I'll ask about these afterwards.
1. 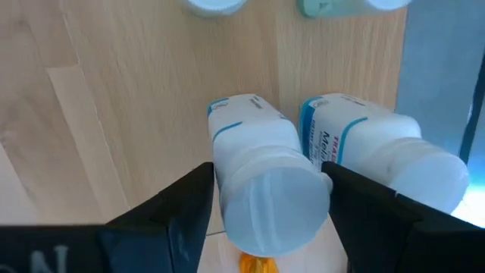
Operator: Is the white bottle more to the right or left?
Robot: Right.
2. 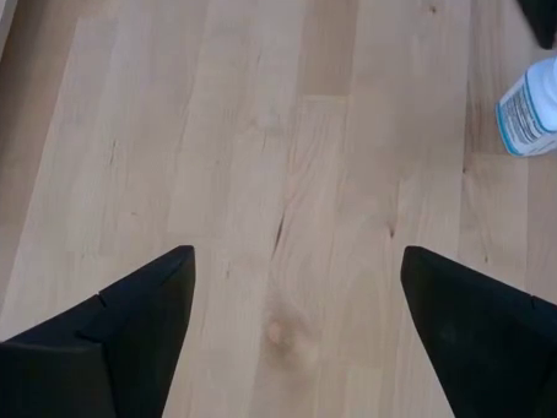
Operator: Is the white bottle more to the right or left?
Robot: Right.
